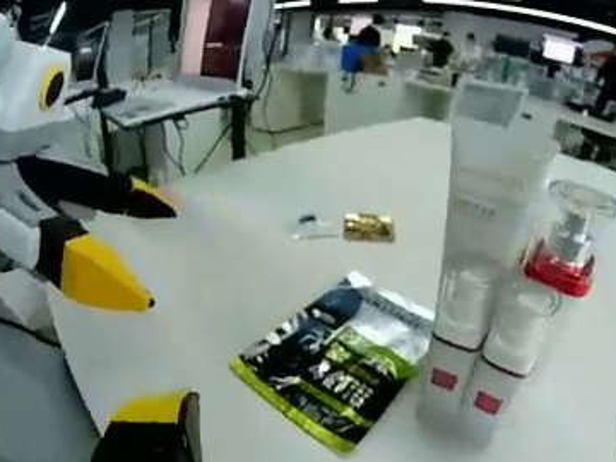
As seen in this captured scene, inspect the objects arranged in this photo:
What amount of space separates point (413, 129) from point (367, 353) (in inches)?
33.61

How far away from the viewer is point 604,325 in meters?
0.26

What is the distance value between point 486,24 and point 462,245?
17.053ft

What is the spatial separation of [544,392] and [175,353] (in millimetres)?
299

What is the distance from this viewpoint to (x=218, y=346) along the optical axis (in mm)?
288

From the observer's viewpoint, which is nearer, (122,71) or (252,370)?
(252,370)

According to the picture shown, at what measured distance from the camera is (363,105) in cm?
287.8

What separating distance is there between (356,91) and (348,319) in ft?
9.49

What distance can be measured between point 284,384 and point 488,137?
213 mm

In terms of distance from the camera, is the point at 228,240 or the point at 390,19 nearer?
the point at 228,240

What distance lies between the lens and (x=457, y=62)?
4140 mm

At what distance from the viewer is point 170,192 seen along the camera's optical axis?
58.3 centimetres

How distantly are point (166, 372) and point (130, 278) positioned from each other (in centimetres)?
14.3

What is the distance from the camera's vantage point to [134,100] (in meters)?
0.73

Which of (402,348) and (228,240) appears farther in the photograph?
(228,240)

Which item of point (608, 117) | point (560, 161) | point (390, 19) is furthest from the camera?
point (390, 19)

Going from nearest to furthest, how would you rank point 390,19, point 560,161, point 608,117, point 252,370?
1. point 252,370
2. point 560,161
3. point 608,117
4. point 390,19

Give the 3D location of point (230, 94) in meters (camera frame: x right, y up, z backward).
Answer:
(-0.165, 0.260, -0.669)

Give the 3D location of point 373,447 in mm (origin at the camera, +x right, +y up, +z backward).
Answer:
(34, -138, -200)

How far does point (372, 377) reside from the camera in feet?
0.82

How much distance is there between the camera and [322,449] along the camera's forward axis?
0.666 ft

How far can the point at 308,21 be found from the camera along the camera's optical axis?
4778 millimetres

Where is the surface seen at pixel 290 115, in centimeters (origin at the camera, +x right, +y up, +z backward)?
(-23.9, 123.9, -382.7)
